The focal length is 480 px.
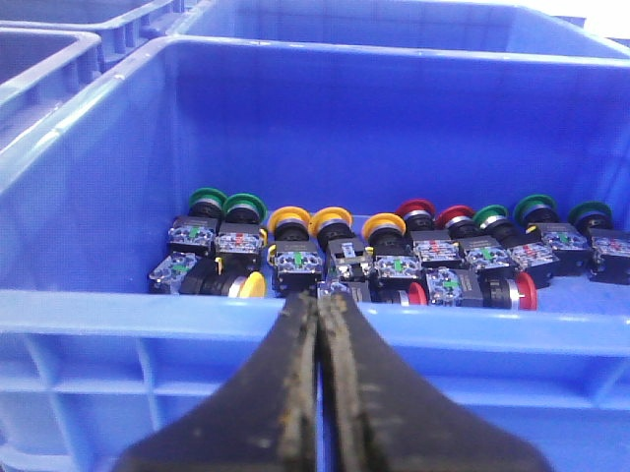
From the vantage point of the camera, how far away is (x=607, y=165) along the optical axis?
1.447ft

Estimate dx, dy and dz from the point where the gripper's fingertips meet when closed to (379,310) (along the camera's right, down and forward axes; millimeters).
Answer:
(19, -6, 24)

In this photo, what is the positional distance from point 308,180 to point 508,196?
188mm

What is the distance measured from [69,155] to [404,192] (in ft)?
0.978

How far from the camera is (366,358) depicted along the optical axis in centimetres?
8.2

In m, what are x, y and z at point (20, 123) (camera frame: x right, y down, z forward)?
(-0.168, -0.053, 0.279)

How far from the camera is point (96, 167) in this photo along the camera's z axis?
10.24 inches

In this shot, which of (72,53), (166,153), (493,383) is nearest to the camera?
(493,383)

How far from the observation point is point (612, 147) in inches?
17.11

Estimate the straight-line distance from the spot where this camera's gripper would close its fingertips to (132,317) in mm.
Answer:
51

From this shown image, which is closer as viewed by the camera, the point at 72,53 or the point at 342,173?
the point at 72,53

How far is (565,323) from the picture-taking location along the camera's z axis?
14.2 cm

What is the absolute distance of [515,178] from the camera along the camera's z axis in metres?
0.448

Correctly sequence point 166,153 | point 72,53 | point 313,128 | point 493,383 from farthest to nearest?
point 313,128, point 166,153, point 72,53, point 493,383

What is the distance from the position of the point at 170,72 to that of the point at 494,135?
0.276 metres

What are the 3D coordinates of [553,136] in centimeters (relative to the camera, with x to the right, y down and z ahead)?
(20.8, -7.0, 42.9)

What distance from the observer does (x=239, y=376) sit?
7.7 cm

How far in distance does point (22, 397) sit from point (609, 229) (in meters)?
0.448

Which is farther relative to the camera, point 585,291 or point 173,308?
point 585,291

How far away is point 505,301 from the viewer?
351mm

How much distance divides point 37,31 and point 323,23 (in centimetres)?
38.5

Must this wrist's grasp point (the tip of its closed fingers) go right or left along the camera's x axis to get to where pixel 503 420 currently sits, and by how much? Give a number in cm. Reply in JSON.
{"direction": "right", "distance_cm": 6.5}

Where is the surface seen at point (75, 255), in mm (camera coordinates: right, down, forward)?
(-116, 19, 237)

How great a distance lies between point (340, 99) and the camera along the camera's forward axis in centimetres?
40.6

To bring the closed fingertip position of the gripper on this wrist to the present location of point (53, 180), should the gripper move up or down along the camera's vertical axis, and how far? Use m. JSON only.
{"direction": "up", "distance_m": 0.049}

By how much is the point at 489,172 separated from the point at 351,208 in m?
0.130
